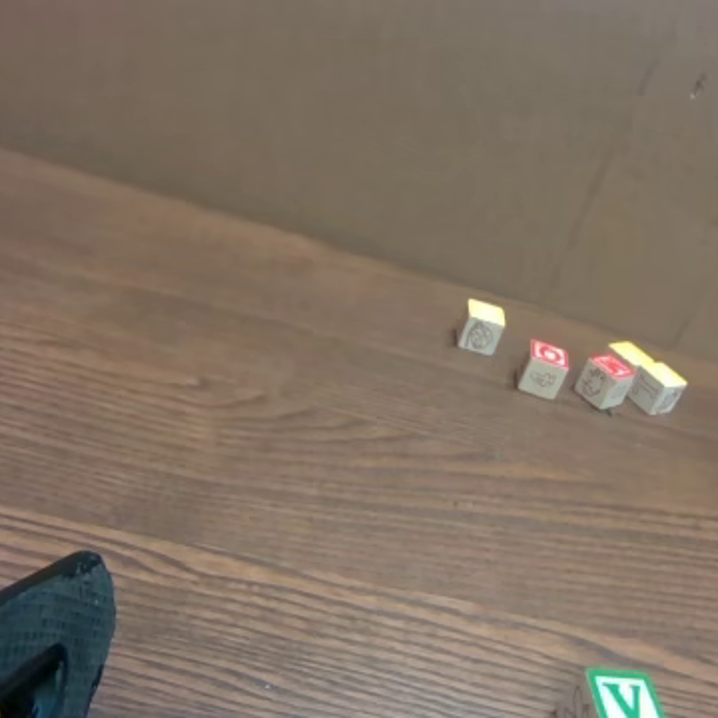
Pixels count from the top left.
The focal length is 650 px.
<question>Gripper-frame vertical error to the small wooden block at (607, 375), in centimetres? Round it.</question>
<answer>down: 16 centimetres</answer>
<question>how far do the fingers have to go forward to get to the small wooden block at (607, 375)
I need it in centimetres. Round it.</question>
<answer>about 37 centimetres</answer>
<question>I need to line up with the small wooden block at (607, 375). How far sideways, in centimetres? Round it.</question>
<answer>right: 12 centimetres</answer>
